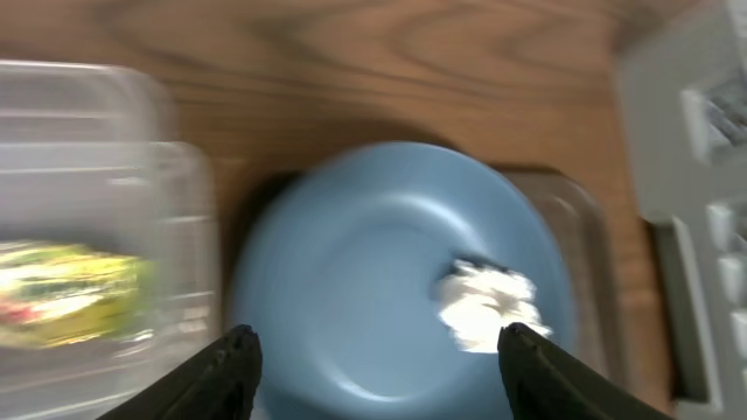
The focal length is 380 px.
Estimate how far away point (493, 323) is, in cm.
23.8
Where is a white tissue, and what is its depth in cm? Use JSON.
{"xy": [486, 292], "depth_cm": 25.3}
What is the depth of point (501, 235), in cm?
26.2
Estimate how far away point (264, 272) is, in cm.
20.7
